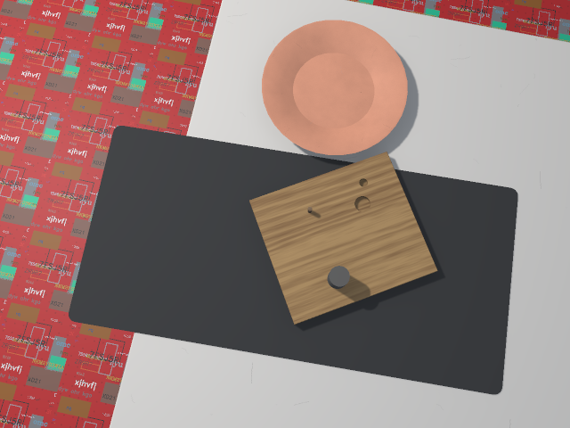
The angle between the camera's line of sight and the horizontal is 77 deg.
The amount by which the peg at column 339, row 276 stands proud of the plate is 0.03 meters.
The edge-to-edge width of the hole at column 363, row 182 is 0.01 meters.
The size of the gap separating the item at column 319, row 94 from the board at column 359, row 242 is 0.01 meters.
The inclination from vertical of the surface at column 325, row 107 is 90 deg.
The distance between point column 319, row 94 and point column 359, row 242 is 0.20 meters.
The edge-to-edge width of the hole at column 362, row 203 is 0.02 meters.
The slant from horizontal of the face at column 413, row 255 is 0 deg.
